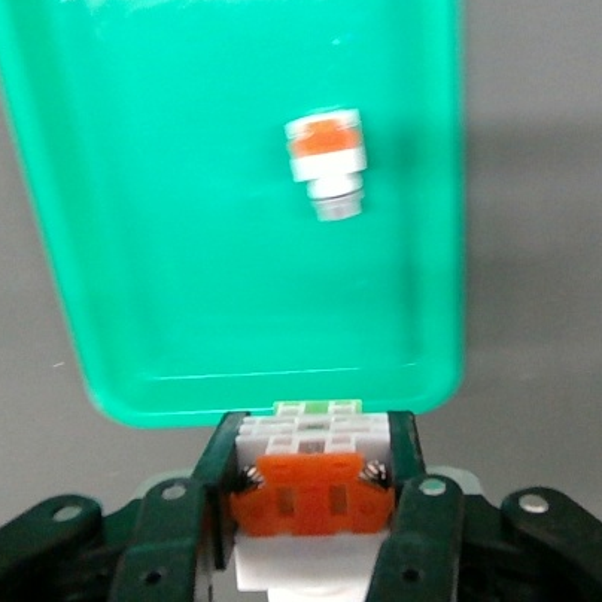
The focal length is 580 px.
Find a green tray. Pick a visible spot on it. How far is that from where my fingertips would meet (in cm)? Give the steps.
Where the fingertips would meet: at (319, 469), depth ≈ 16.4 cm
Green tray: at (161, 35), depth ≈ 35.0 cm
Forward = object depth − fingertip depth = 35.0 − 16.4 = 18.6 cm
Right of the fingertips ≈ -10.8 cm
Down from the fingertips ≈ -19.4 cm
Distance = √(forward² + right² + down²) = √(18.6² + (-10.8)² + (-19.4)²) = 29.0 cm
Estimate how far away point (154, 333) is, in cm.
42.5
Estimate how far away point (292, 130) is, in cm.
35.2
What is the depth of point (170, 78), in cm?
35.9
